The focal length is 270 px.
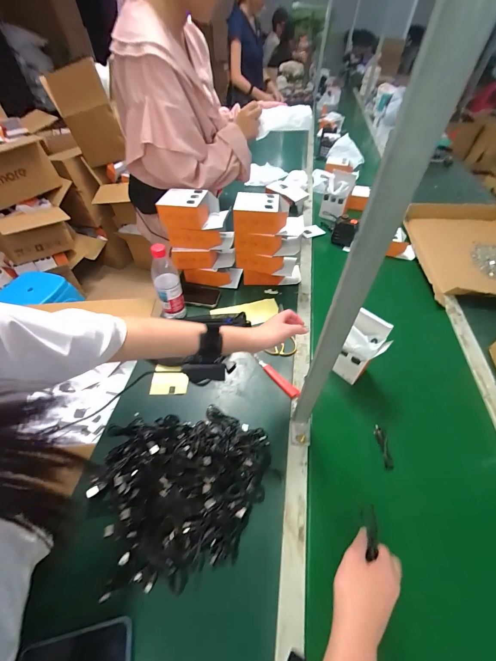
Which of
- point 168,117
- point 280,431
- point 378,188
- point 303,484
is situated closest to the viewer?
point 378,188

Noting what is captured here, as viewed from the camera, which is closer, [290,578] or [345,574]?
[345,574]

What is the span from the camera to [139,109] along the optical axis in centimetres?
63.9

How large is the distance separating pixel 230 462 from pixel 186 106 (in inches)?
33.97

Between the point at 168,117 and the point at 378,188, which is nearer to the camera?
the point at 378,188

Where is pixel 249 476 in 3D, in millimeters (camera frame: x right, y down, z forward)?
(4, 277, 505)

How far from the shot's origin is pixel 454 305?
0.799 m

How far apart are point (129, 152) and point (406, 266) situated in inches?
35.83

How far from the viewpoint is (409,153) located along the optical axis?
0.626ft

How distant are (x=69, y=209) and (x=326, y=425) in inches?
76.72

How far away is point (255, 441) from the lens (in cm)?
53.6

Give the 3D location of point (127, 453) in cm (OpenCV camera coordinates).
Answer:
(-23.8, 24.3, 52.5)

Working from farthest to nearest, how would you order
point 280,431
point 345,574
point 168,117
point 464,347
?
point 464,347
point 168,117
point 280,431
point 345,574

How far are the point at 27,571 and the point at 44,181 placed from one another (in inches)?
70.91

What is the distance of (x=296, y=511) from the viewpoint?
483 millimetres

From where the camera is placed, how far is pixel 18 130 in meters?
1.367

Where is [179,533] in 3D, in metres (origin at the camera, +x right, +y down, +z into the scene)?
(-0.114, 0.341, 0.446)

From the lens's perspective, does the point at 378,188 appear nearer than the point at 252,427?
Yes

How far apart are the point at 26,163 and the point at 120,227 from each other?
0.545m

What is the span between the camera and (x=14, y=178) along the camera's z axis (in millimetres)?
1375

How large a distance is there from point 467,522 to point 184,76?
119.6 centimetres

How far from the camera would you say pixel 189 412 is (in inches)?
23.50

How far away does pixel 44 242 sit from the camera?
1.516 meters
